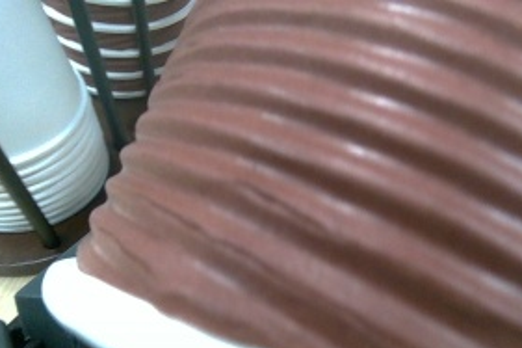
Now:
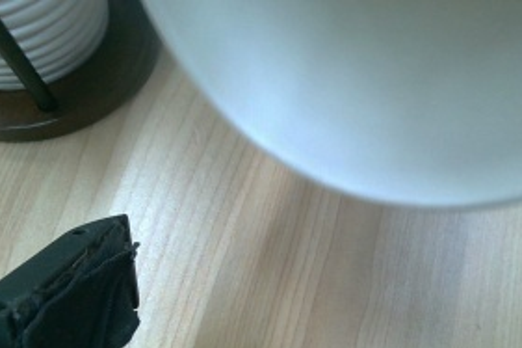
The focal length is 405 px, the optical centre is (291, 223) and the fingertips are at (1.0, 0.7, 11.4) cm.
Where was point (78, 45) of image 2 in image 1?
[81, 193]
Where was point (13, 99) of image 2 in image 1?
[22, 240]
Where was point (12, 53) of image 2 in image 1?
[27, 203]
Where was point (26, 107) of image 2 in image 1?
[32, 245]
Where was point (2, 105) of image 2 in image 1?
[12, 245]
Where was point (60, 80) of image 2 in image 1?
[63, 222]
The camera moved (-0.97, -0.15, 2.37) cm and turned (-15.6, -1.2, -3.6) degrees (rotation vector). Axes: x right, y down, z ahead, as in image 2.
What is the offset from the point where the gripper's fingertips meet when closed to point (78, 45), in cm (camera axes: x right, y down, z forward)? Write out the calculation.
In image 1: (81, 193)
Lens distortion: small
Corrected for the turn = (81, 193) rotated by (15.6, 1.2, 3.6) degrees = (85, 64)
Disparity in y = 64 - 45 = 19 px
Pixels from centre = 64 - 223 = -159 px
Depth = (focal length · move down - pixels from centre · move ahead) / disparity = (405 · (-0.15) - (-159) · 2.37) / 19 = (-60.75 - (-376.83)) / 19 = 316.08 / 19 = 16.6 cm
Right of the camera = (x - centre x) · depth / focal length = (78 - 291) · 16.6 / 405 = -8.7 cm
Down from the camera = (y - centre y) · depth / focal length = (45 - 223) · 16.6 / 405 = -7.3 cm
From the fingertips = (right, down, depth) - fingertips = (-8.7, -7.3, 16.6) - (1.0, 0.7, 11.4) = (-9.7, -8.0, 5.2) cm
If I closed now, would that point be between the fingertips? no
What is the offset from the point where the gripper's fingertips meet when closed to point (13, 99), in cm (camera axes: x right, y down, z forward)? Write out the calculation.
In image 1: (22, 240)
Lens distortion: small, but the parallax is too slight for a reliable depth
Depth by eye ≈ 16.0 cm
Right of the camera ≈ -11.1 cm
Down from the camera ≈ -5.0 cm
From the fingertips = (right, down, depth) - fingertips = (-11.1, -5.0, 16.0) - (1.0, 0.7, 11.4) = (-12.1, -5.7, 4.6) cm
If I closed now, would that point be between the fingertips? no
